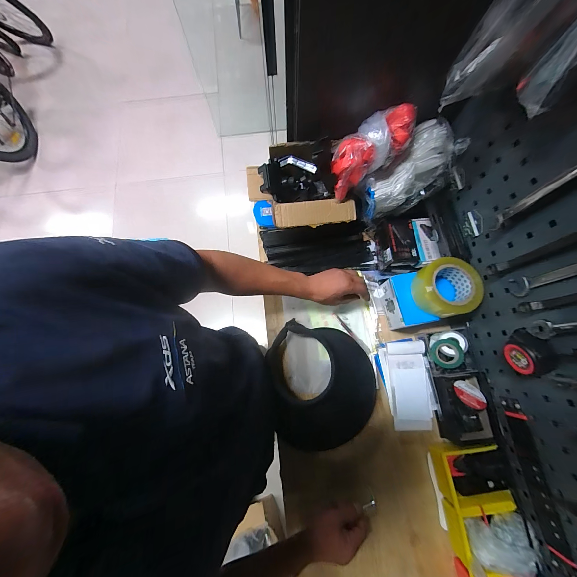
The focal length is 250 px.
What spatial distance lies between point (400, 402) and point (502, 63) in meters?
0.589

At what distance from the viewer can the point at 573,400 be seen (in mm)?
370

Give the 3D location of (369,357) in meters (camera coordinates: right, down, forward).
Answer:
(0.193, 0.165, 0.587)

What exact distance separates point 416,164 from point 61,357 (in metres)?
0.633

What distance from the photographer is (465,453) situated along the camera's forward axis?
495mm

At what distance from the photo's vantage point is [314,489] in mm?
521

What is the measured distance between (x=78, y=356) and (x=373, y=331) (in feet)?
1.882

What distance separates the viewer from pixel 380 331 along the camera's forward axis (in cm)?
61.9

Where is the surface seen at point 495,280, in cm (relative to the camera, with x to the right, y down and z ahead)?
(40.6, -1.5, 48.1)

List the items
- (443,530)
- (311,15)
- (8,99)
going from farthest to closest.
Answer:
(8,99) → (443,530) → (311,15)

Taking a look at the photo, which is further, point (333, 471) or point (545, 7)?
point (333, 471)

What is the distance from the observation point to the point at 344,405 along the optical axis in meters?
0.559

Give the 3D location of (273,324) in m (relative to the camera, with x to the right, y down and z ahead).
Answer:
(-0.038, 0.092, 0.636)

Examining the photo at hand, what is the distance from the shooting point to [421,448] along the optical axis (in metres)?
0.557

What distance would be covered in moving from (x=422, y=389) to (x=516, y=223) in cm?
37.5

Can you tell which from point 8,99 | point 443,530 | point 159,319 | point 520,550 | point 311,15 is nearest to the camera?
point 159,319

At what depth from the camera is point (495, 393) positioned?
1.675 feet

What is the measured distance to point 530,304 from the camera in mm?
397

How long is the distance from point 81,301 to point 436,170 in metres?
0.638

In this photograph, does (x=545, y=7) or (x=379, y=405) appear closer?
(x=545, y=7)

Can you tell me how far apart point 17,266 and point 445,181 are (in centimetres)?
69.9

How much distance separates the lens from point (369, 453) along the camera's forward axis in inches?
21.75
